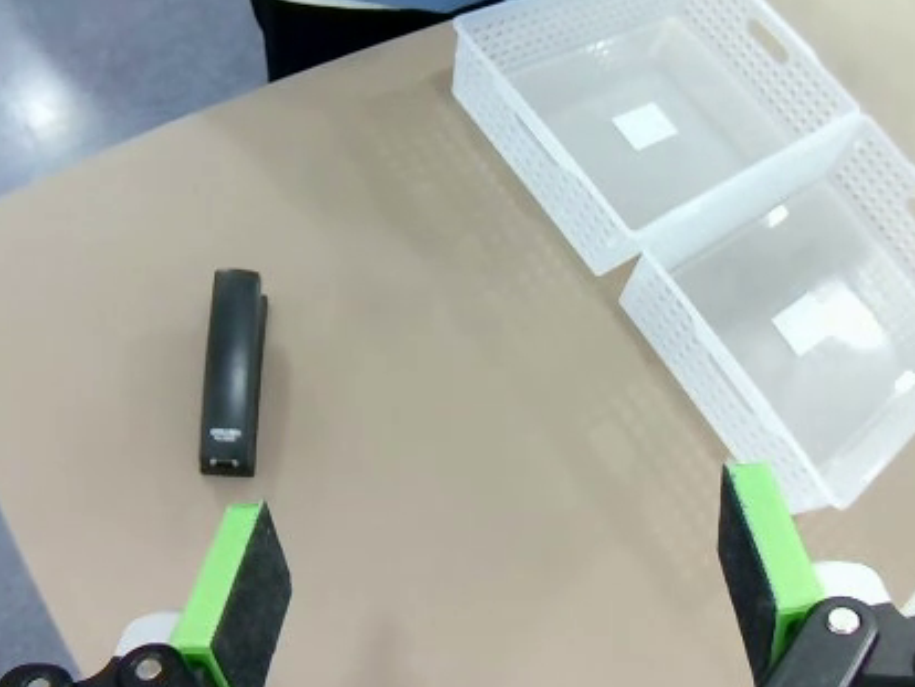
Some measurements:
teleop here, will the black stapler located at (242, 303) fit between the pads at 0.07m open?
yes

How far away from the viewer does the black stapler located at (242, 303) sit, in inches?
17.8in, roughly.

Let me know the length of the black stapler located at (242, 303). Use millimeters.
Roughly 117mm at its longest.

